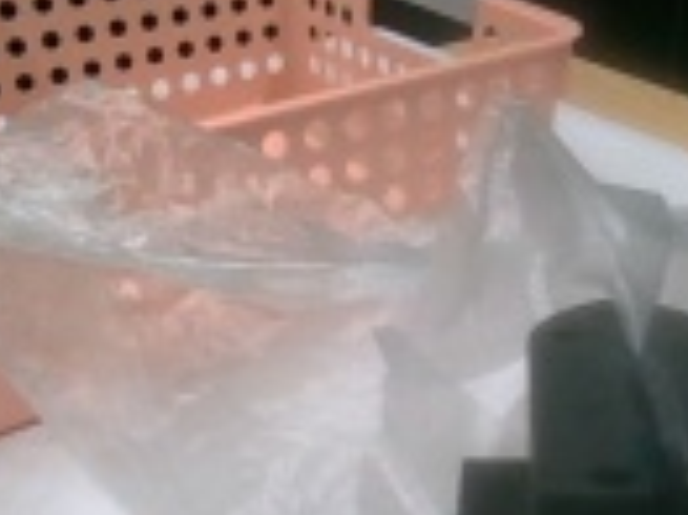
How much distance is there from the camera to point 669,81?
1.553 m

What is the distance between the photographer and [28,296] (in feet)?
0.738

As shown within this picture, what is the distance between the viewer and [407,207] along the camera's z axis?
0.410m

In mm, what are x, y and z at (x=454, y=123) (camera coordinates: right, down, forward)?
(40, -46, 403)

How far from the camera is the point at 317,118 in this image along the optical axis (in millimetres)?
371

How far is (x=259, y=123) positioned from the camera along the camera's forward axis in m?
0.361

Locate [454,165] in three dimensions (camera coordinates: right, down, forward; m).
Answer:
(0.041, -0.032, 0.411)

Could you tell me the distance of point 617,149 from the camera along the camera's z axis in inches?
21.68

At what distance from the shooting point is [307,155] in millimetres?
376

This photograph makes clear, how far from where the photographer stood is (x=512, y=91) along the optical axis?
41.2 cm

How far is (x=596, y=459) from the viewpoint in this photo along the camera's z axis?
81mm

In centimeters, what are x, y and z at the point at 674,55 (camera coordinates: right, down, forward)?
(45.2, -27.6, 153.6)
